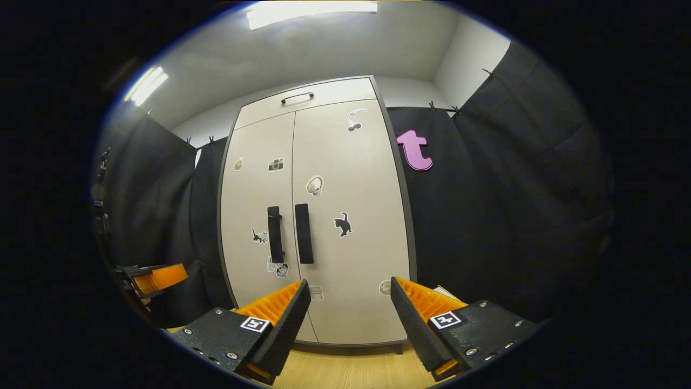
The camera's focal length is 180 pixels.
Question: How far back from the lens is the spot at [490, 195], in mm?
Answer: Its depth is about 703 millimetres.

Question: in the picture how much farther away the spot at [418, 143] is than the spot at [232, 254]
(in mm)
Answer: 471 millimetres, approximately.

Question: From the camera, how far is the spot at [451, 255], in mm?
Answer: That's 717 millimetres.

